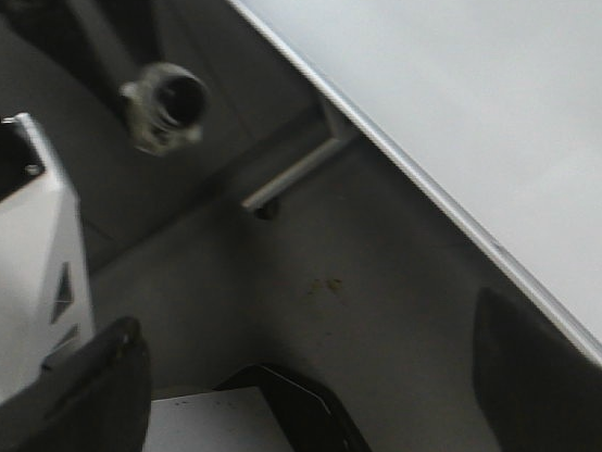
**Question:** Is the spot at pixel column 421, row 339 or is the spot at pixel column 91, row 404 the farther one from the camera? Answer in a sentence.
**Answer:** Ranking the spot at pixel column 421, row 339 and the spot at pixel column 91, row 404 by depth, the farther comes out as the spot at pixel column 421, row 339.

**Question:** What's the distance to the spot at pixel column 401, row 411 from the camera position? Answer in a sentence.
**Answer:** The spot at pixel column 401, row 411 appears at a camera distance of 100 cm.

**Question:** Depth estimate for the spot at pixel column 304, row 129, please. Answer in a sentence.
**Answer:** The spot at pixel column 304, row 129 has a depth from the camera of 131 cm.

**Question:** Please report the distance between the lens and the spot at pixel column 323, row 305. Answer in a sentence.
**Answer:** In this image, the depth of the spot at pixel column 323, row 305 is roughly 114 cm.

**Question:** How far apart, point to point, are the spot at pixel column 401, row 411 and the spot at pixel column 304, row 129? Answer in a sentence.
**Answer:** The actual distance between the spot at pixel column 401, row 411 and the spot at pixel column 304, row 129 is close to 68 cm.

